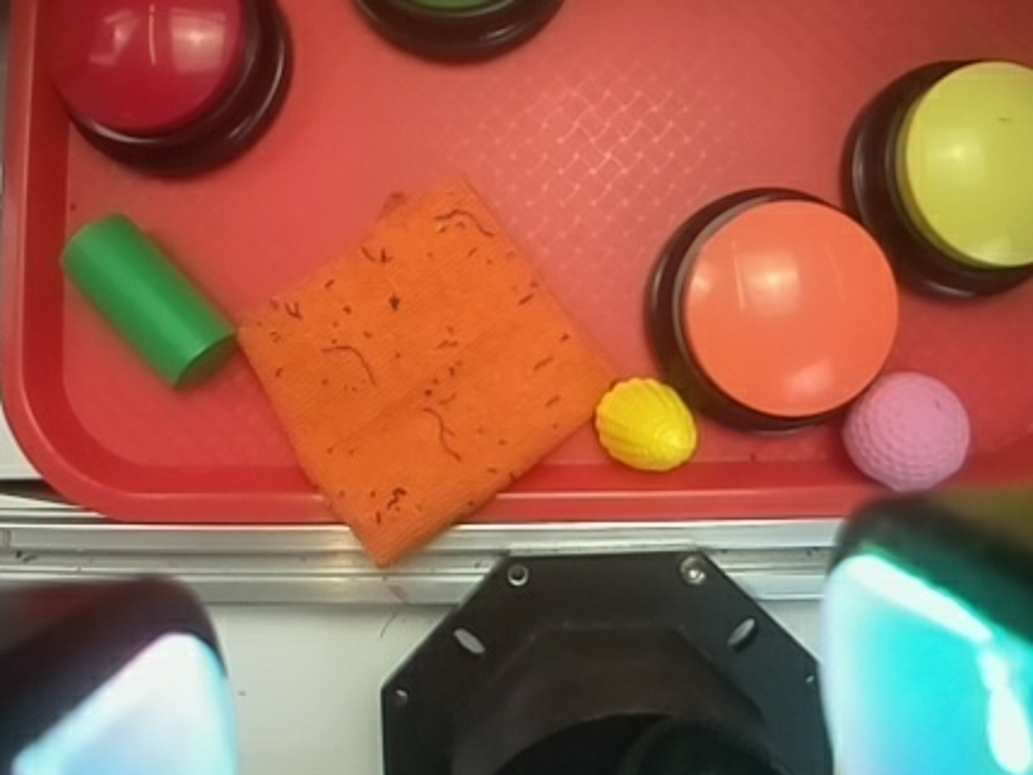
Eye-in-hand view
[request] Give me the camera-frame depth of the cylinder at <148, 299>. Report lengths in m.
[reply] 0.261m.
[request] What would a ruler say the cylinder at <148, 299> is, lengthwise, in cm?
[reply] 6.4cm.
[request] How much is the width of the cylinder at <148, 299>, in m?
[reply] 0.030m.
